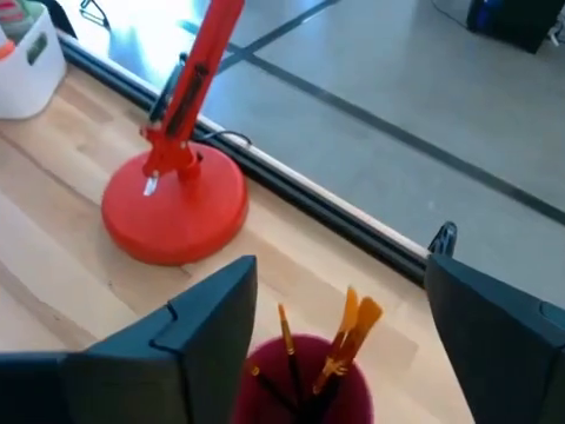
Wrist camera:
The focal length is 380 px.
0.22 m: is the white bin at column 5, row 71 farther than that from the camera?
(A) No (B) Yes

(B) Yes

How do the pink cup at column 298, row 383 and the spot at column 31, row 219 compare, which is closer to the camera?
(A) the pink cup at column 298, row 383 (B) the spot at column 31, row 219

(A) the pink cup at column 298, row 383

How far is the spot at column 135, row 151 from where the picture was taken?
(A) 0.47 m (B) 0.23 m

(A) 0.47 m

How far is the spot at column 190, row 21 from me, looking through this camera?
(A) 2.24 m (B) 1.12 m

(A) 2.24 m

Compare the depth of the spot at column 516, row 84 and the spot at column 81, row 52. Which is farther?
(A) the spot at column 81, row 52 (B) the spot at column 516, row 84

(B) the spot at column 516, row 84

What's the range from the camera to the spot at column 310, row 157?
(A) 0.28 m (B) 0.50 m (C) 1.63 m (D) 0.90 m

(C) 1.63 m

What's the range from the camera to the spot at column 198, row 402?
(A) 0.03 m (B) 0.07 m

(B) 0.07 m

